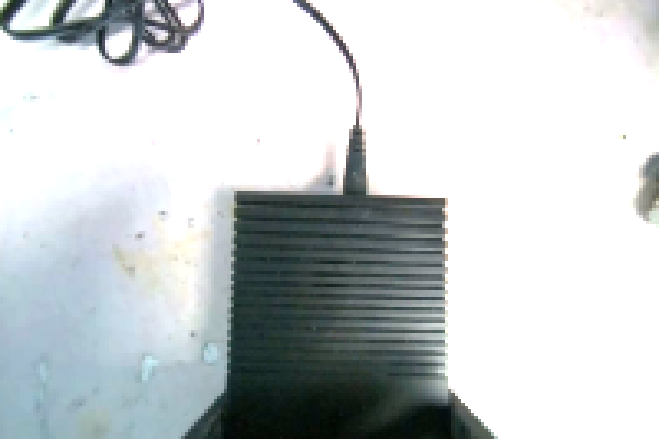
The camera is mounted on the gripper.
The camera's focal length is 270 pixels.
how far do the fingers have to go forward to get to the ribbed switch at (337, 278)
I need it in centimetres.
0.7

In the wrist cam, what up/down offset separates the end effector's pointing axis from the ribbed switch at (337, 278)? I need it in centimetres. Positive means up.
4.2

